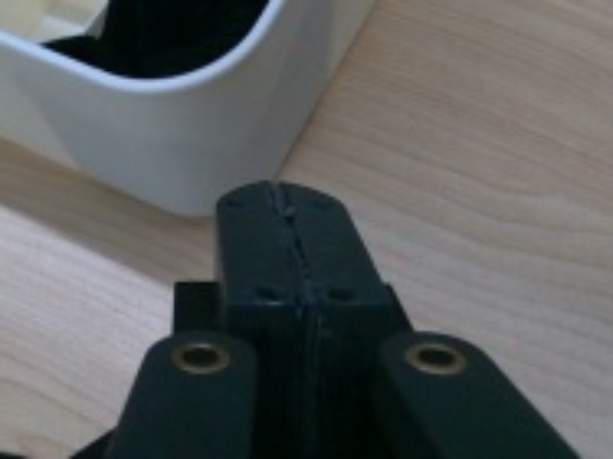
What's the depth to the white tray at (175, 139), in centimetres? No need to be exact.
Roughly 17 centimetres

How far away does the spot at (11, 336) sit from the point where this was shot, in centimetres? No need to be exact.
Roughly 20 centimetres

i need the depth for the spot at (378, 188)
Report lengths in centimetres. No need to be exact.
Roughly 22 centimetres

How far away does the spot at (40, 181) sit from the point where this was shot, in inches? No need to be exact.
Roughly 9 inches

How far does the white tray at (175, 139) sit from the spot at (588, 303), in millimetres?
Roughly 120 millimetres

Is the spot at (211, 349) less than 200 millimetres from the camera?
Yes

